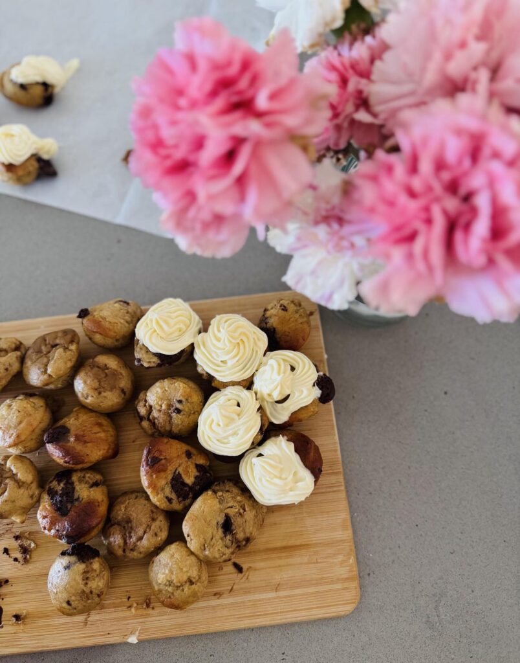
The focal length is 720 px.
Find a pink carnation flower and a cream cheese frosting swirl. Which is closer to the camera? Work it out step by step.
Pink carnation flower: at (223, 133), depth ≈ 24.9 cm
Cream cheese frosting swirl: at (284, 384), depth ≈ 39.3 cm
Comparison: 24.9 < 39.3
Closer: pink carnation flower
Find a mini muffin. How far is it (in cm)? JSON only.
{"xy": [222, 522], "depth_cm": 38.9}
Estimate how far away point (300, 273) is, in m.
0.30
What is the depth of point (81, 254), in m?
0.50
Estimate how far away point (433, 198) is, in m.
0.25
